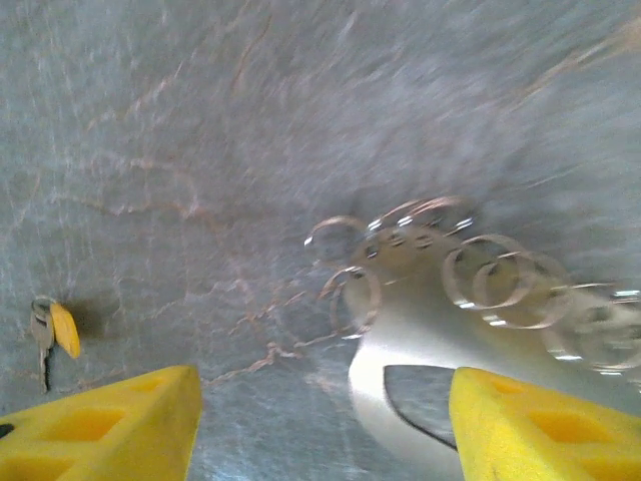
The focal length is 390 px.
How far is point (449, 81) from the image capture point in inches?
4.60

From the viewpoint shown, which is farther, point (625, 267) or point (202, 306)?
point (202, 306)

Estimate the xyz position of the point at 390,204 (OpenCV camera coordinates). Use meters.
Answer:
(0.021, -0.011, 0.128)

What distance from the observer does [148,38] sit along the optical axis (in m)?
0.16

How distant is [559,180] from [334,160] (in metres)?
0.07

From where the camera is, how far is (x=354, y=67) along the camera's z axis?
5.05 inches

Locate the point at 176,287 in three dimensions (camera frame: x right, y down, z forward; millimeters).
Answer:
(-65, 22, 171)

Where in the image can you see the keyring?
[421,252]

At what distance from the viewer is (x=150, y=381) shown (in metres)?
0.08

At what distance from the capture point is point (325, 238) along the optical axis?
139mm

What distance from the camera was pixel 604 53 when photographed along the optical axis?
101 millimetres

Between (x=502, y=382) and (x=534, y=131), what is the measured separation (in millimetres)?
70

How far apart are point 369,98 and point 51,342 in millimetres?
209

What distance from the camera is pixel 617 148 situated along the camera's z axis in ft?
0.33

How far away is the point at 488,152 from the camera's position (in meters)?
0.11

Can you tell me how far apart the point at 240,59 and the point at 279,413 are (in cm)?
13.8

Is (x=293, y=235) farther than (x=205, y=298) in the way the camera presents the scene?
No
